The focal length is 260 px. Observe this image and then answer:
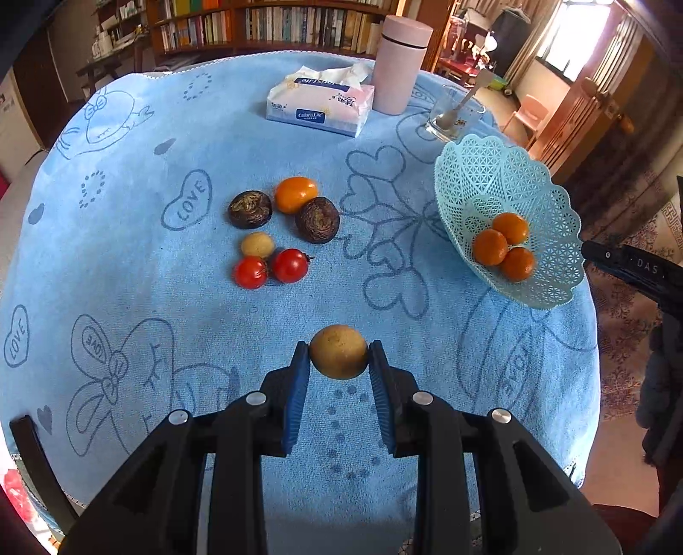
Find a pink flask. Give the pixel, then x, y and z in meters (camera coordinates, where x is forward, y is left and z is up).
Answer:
(400, 64), at (0.253, -0.082, 0.289)

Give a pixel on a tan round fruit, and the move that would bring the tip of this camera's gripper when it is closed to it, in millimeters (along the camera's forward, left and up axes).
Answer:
(339, 350), offset (-22, 0, 6)

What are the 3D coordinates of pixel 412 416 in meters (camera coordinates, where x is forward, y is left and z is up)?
(0.071, -0.023, -0.041)

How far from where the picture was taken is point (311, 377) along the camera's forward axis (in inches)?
7.64

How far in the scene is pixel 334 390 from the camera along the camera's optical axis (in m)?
0.193

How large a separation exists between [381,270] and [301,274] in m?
0.073

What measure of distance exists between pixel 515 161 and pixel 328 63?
0.353 metres

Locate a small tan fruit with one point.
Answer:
(257, 244)

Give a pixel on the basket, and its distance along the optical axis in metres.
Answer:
(490, 179), 0.278 metres

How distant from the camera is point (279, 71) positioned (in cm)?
33.5

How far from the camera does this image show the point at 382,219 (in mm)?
256

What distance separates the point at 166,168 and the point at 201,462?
0.320 meters

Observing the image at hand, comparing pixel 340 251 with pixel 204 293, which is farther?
pixel 340 251

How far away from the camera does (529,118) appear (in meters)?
1.710

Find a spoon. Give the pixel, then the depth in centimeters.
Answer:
[448, 113], 28.7 centimeters

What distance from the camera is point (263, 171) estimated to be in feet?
0.856

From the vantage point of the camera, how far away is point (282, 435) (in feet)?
0.215

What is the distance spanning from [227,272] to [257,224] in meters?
0.051

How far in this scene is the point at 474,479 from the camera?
0.531ft

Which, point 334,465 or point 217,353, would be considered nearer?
point 334,465

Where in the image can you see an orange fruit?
[295, 194]

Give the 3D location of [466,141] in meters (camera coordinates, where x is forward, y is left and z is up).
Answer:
(0.248, -0.148, 0.163)

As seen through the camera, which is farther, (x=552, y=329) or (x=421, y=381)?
(x=552, y=329)
